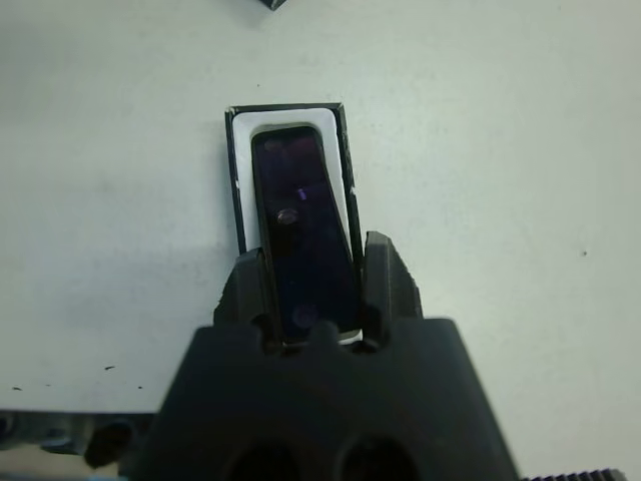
- depth reading for the spot at (101, 113): 126 mm
- depth of the spot at (108, 390): 121 mm
- farther of the spot at (291, 214) and the spot at (197, 89): the spot at (197, 89)
- the spot at (53, 311) z distance from camera: 119 mm
- the spot at (101, 113) to the spot at (291, 214) dist: 98 mm
